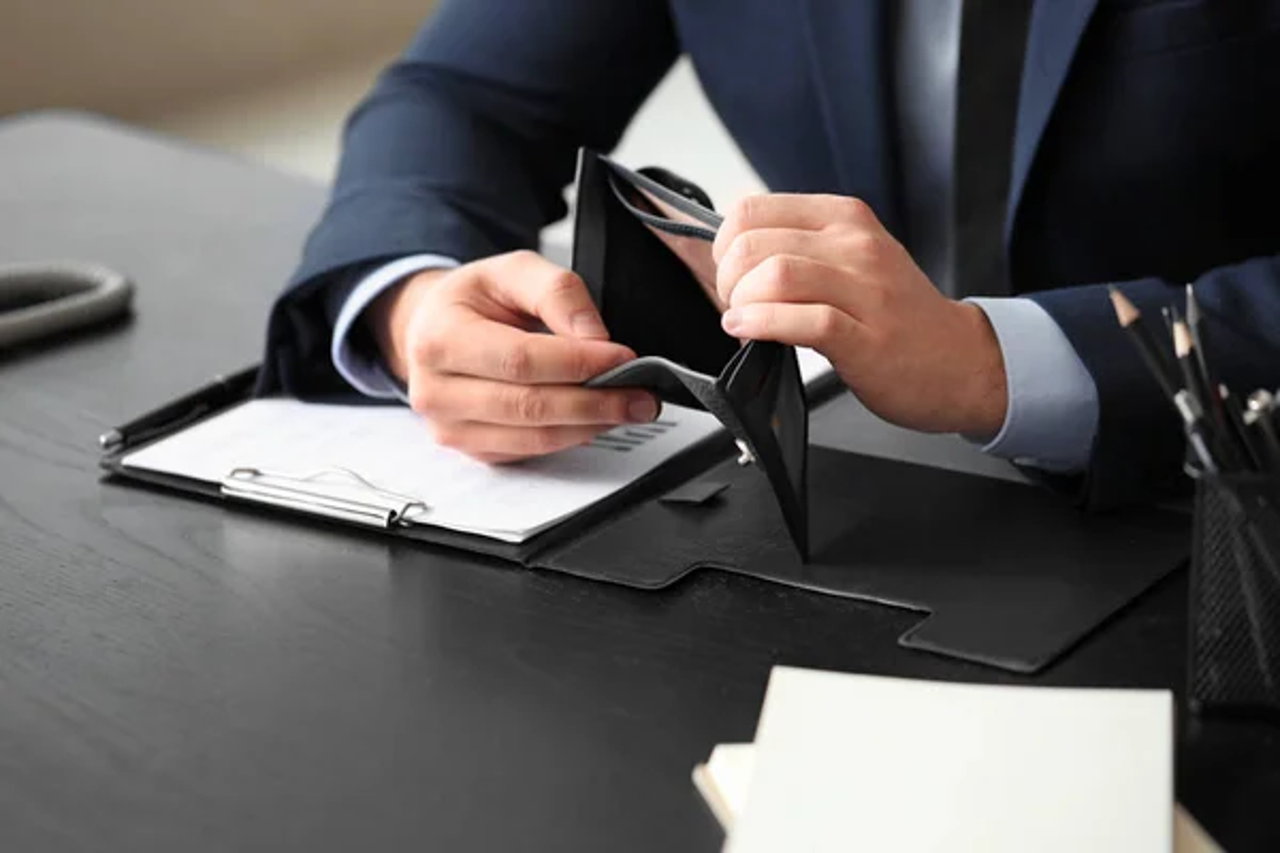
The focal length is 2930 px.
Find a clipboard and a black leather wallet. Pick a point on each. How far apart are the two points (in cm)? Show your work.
Clipboard: at (743, 510), depth ≈ 127.1 cm
Black leather wallet: at (683, 323), depth ≈ 133.4 cm
Difference across the image ≈ 8.7 cm
Depth difference = 133.4 - 127.1 = 6.3 cm
Total distance = sqrt(difference across the image^2 + depth difference^2) = sqrt(8.7^2 + 6.3^2) = 10.7 cm
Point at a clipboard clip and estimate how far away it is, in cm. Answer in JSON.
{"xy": [323, 495], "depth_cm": 130.8}
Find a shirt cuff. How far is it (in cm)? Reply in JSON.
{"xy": [1042, 391], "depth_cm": 126.9}
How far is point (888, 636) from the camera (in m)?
1.157
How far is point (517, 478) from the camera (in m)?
1.331
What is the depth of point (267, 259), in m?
1.707
